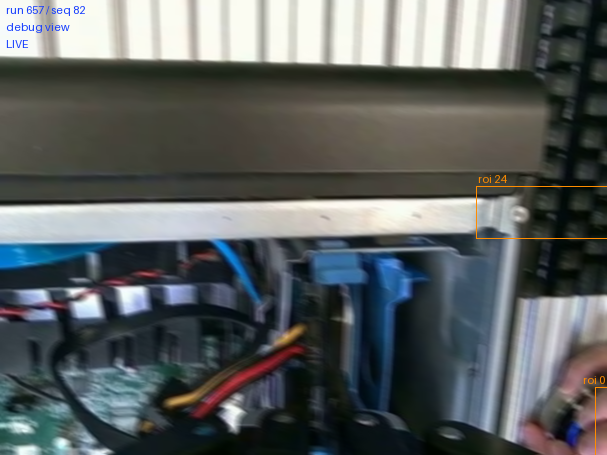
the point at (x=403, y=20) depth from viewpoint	12.2 in.
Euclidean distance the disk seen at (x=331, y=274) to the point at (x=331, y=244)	0.5 in.
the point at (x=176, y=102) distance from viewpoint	5.0 in.
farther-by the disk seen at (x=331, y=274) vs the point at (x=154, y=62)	0.9 in.
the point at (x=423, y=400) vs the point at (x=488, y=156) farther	The point at (x=423, y=400).
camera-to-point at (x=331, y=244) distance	6.6 in.
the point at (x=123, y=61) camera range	5.2 in.
